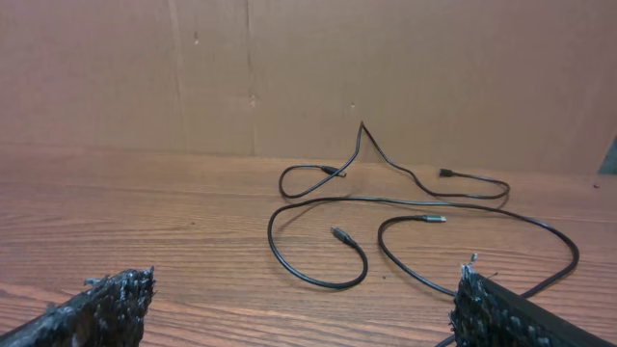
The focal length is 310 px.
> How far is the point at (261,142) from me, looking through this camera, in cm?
63.4 cm
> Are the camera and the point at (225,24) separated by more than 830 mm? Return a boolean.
False
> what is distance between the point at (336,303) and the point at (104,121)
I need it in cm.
61.9 cm
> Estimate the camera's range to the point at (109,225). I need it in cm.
42.8 cm
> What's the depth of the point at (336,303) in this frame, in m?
0.312 m
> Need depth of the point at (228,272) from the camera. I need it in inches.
13.8 in
